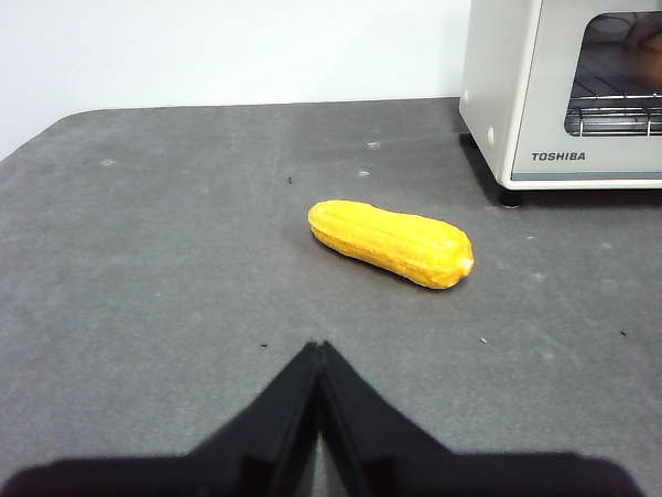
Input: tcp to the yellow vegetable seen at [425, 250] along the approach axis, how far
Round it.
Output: 20 cm
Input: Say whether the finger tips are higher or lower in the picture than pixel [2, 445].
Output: higher
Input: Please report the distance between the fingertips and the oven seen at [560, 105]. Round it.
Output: 34 cm
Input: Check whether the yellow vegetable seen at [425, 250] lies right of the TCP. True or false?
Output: true
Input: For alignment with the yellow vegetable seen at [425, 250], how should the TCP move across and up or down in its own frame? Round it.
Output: 7 cm to the right; 4 cm down
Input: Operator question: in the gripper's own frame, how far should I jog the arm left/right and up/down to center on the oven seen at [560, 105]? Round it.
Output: 18 cm to the right; 5 cm up
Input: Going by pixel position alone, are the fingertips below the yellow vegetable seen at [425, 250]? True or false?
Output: true
